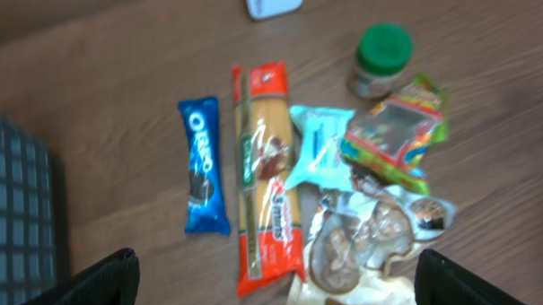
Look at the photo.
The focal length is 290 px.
From the viewpoint of someone looking back toward the camera, is the pasta packet at (390,137) left of the blue packet at (198,110)?

Yes.

Suppose a toss meant for the pasta packet at (390,137) hit the blue packet at (198,110) instead. Did it go wide to the right or left of the target, as seen by the camera?

Left.

